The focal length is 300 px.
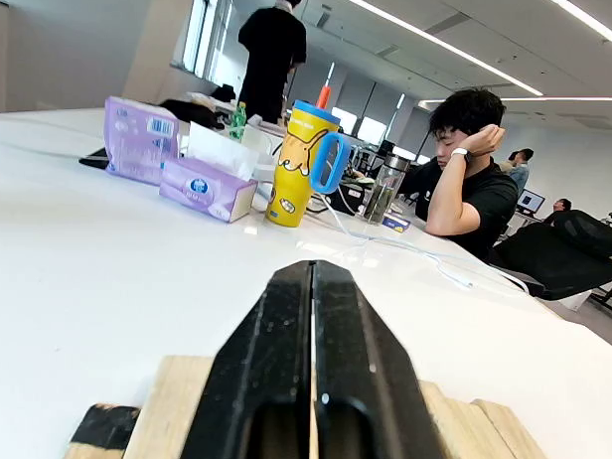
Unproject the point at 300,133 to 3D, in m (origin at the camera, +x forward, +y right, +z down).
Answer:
(0.506, -0.009, -0.157)

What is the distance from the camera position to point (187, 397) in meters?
0.163

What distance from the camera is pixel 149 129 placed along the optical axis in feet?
1.561

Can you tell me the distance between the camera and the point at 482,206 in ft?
3.190

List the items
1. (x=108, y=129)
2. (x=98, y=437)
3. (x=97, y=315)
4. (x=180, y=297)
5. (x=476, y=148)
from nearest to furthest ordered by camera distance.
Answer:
(x=98, y=437)
(x=97, y=315)
(x=180, y=297)
(x=108, y=129)
(x=476, y=148)

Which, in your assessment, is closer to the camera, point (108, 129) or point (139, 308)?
point (139, 308)

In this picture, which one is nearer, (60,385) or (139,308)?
(60,385)

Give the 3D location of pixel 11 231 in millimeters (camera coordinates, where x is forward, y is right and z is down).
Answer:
(262, -255, 2)

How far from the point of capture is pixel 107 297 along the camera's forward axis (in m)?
0.236

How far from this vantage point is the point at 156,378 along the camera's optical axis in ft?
0.549

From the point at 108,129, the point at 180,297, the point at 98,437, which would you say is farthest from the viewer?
the point at 108,129

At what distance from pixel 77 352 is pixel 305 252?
0.322m

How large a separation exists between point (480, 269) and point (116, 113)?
89.7 cm

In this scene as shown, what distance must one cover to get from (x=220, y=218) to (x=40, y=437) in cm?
35.0

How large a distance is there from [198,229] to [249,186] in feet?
0.434

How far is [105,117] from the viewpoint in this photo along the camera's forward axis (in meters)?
0.460

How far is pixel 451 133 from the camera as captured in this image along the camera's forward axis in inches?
41.44

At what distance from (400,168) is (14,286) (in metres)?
0.752

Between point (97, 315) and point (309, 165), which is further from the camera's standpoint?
point (309, 165)

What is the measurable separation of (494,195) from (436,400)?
952 millimetres

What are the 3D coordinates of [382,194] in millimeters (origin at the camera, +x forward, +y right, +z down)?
(798, 203, -92)

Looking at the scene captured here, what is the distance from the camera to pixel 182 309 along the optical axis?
0.832ft

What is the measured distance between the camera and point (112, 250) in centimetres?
29.3
